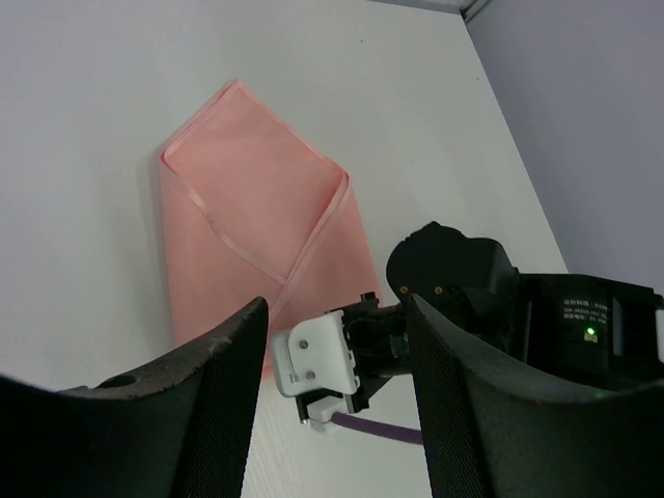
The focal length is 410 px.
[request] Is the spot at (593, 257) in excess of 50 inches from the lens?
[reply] no
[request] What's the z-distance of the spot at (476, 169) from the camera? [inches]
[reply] The depth of the spot at (476, 169) is 26.6 inches.
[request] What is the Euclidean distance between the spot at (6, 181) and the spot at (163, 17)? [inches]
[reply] The direct distance between the spot at (6, 181) and the spot at (163, 17) works out to 9.8 inches.
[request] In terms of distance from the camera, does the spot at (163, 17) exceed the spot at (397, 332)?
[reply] yes
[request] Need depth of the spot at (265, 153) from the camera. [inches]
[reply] The z-distance from the camera to the spot at (265, 153) is 18.7 inches.
